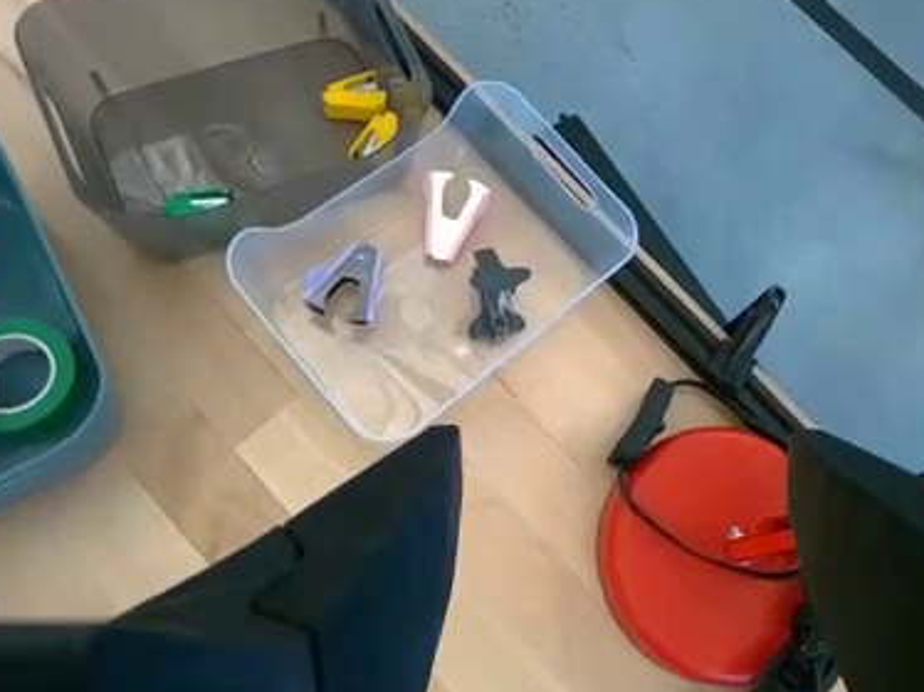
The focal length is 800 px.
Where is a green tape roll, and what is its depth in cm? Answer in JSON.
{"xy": [13, 337], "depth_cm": 42.2}
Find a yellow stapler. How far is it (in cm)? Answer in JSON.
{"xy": [354, 97], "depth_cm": 52.0}
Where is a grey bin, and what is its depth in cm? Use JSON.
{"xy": [184, 58], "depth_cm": 52.3}
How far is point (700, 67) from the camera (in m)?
1.715
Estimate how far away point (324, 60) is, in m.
0.544
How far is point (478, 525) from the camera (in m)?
0.467
